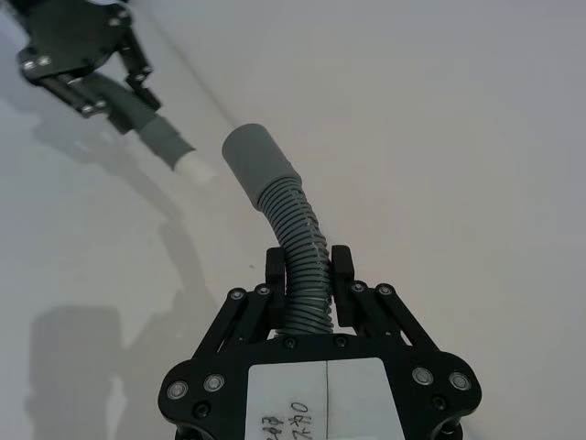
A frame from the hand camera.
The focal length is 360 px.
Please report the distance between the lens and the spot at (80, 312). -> roughly 25.6 cm
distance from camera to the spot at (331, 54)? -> roughly 45.7 cm
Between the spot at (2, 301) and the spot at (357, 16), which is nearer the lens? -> the spot at (2, 301)
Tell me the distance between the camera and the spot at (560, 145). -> roughly 34.4 cm
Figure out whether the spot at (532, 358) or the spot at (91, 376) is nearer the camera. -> the spot at (91, 376)
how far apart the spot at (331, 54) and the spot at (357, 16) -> roughly 5.2 cm
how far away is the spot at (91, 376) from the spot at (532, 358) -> roughly 44.2 cm
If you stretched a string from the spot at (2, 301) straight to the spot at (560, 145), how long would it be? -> roughly 48.0 cm
